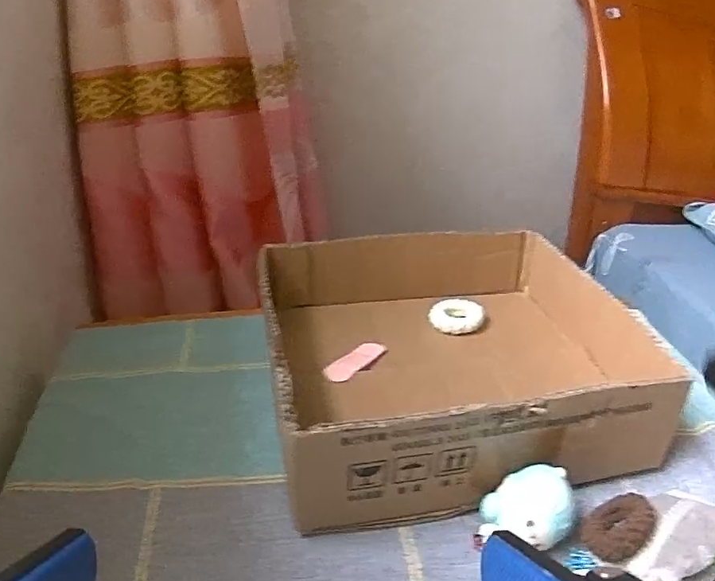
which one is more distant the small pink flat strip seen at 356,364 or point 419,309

point 419,309

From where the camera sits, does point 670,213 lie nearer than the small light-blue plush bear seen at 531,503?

no

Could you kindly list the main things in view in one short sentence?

In view are an open cardboard box, a white fluffy ring, a pink strip, a light-blue plush toy, a brown fuzzy ring, a curtain and a wooden headboard.

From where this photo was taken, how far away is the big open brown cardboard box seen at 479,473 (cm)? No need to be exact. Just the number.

31

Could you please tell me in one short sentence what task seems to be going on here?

The robot seems to be sorting small soft items into or out of a cardboard box.

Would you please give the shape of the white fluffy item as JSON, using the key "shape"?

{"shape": "ring"}

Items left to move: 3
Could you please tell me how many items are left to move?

There are 3 items left to move.

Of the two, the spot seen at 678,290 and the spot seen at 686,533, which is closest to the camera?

spot seen at 686,533

